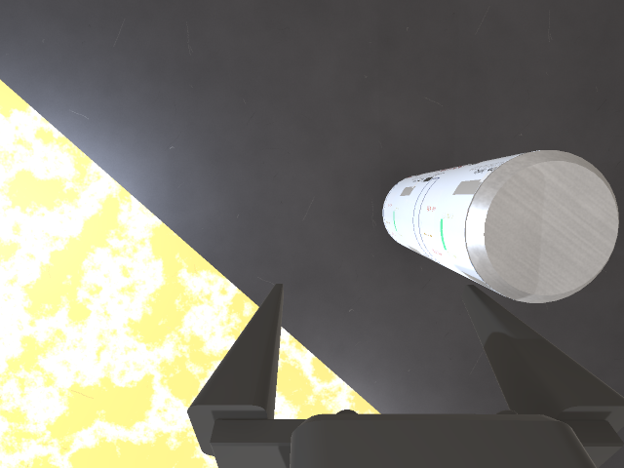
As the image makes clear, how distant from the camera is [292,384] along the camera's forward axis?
0.841 ft

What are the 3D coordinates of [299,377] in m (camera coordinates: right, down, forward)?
(-0.010, 0.112, 0.256)

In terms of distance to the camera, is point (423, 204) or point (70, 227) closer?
point (423, 204)

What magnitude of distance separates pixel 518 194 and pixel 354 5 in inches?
7.51

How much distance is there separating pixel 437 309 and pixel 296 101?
18.6 cm

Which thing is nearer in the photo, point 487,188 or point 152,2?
point 487,188

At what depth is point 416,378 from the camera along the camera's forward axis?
10.09 inches

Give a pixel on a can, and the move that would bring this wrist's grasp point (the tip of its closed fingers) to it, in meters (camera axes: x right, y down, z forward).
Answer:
(511, 222), offset (0.042, -0.026, -0.019)

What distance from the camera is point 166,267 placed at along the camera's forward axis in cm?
24.5

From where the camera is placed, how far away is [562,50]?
0.23 metres

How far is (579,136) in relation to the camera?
0.24 metres

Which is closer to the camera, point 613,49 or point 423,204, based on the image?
point 423,204

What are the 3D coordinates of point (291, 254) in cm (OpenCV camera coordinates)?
(-1.6, 1.6, 24.4)

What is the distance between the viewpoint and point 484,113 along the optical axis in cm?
23.5

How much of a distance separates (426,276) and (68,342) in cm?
27.7

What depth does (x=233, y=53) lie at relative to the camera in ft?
0.75

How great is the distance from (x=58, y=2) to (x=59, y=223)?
15.2 cm

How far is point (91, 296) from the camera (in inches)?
9.70
